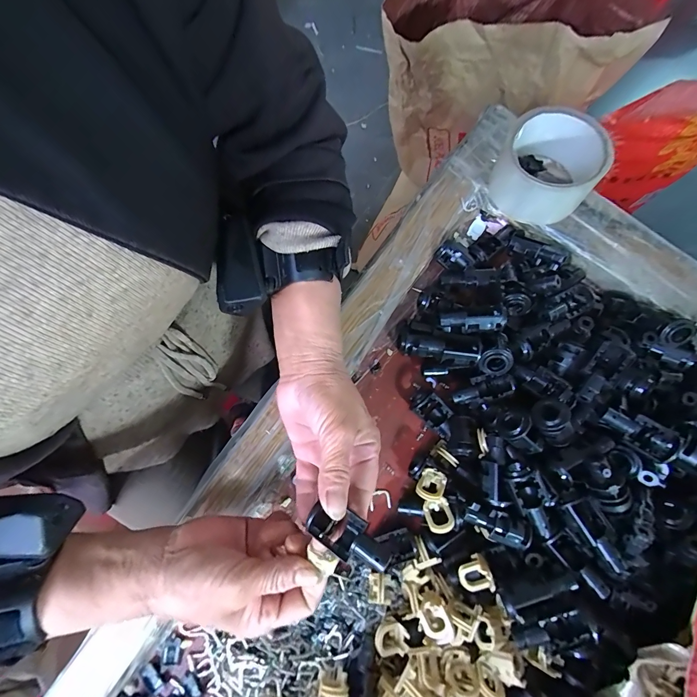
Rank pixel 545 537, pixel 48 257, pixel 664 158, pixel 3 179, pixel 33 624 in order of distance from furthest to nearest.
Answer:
pixel 664 158, pixel 545 537, pixel 33 624, pixel 48 257, pixel 3 179

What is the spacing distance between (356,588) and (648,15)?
0.823 metres

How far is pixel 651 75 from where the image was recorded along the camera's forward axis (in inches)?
68.73

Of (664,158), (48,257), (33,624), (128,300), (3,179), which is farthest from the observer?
(664,158)

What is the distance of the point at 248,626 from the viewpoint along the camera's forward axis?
8.26 inches

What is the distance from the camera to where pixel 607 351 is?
0.930ft

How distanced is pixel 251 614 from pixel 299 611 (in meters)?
0.030

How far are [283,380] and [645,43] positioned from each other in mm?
658

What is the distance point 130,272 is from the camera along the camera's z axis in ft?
0.521

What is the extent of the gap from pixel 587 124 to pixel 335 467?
1.189ft

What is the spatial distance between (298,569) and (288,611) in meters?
0.031

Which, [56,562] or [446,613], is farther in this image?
[446,613]

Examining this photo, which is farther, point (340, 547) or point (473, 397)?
point (473, 397)

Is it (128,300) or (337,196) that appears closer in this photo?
(128,300)

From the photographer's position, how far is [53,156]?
118mm

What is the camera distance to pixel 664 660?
0.250 meters

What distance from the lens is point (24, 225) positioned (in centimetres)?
12.9

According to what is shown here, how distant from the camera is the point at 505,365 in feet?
0.927

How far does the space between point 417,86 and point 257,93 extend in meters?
0.532

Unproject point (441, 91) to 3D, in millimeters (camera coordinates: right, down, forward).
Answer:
(163, -452, 596)

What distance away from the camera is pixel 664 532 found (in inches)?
10.88

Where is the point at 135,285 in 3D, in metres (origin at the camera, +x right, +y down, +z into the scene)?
(-0.102, -0.030, 0.163)

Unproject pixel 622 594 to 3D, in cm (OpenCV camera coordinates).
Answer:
(21.5, 19.3, 26.6)
